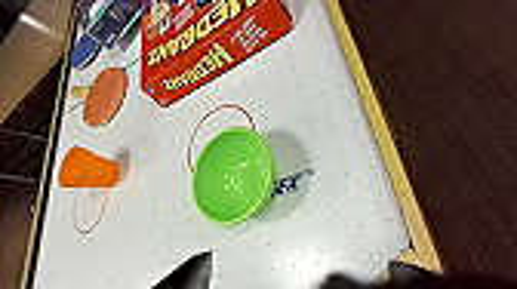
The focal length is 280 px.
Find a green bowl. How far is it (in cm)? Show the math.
Pixel: (232, 176)
Endpoints: (195, 175), (272, 175)
Size in the image = 272 - 195 = 77 px
True size ~ 9.1 cm
Distance from the camera = focal length * true size / size in the image = 280 * 9.1 / 77 = 33.1 cm
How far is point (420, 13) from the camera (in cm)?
103.6
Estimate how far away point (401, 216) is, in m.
0.234
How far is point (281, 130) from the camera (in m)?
0.336
